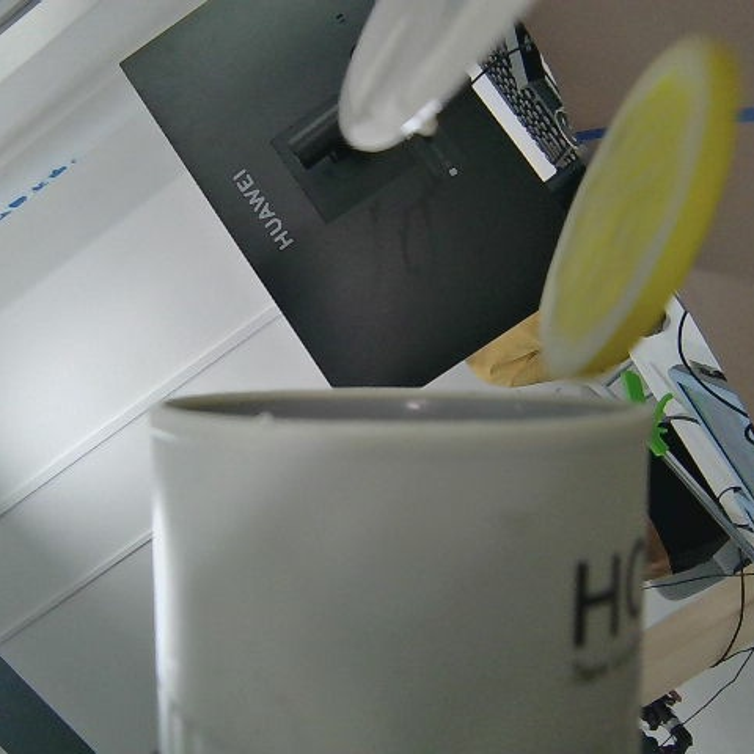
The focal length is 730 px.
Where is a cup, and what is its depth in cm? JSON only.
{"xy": [396, 572], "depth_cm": 10.2}
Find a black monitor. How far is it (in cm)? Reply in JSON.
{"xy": [404, 255], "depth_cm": 79.7}
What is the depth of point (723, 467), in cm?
137.2
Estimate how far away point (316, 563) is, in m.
0.10
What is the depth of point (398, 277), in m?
0.80
